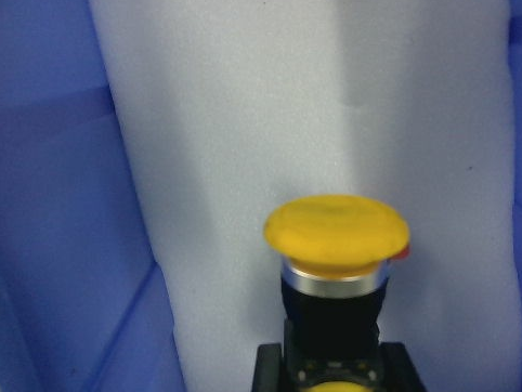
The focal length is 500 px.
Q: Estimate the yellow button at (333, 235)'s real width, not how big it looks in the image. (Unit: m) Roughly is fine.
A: 0.04m
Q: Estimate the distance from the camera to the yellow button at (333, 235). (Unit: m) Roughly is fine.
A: 0.14m
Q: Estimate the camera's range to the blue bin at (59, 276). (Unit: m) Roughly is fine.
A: 0.15m
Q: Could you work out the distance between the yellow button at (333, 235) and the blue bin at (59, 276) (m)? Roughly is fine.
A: 0.08m
